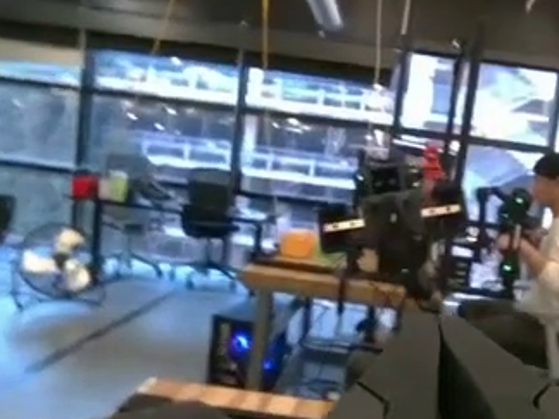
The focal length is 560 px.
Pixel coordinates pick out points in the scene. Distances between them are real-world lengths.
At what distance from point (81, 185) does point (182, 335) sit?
4.940 feet

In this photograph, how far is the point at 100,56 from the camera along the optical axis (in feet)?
17.889

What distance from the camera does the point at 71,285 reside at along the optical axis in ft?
14.398

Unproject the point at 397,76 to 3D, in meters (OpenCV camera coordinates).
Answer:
(1.048, -1.173, 4.897)

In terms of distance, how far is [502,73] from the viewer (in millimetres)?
4698

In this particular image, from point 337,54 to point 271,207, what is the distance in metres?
1.487

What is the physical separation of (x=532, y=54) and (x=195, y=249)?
135.59 inches

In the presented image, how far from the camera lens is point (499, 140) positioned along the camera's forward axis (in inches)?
185.07

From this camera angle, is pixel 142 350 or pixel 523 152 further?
pixel 523 152

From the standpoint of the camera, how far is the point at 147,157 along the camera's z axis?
5.400 meters

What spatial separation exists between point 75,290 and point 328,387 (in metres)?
2.401

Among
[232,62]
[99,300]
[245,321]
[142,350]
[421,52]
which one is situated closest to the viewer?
[245,321]

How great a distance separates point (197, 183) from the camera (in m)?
4.653

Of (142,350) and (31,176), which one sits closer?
(142,350)

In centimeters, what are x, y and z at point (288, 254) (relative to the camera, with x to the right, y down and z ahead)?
(4.9, 19.4, 243.6)

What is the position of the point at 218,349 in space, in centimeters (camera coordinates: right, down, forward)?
(-28.1, 66.9, 273.8)

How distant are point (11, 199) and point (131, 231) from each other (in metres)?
1.186

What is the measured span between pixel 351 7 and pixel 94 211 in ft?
9.025

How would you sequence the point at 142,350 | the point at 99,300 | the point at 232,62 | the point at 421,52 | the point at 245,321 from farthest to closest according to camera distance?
the point at 232,62 → the point at 421,52 → the point at 99,300 → the point at 142,350 → the point at 245,321

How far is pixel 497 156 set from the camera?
4718mm

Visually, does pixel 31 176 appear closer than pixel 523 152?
No

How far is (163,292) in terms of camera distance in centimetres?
490.1

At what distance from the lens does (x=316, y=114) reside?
16.640 ft
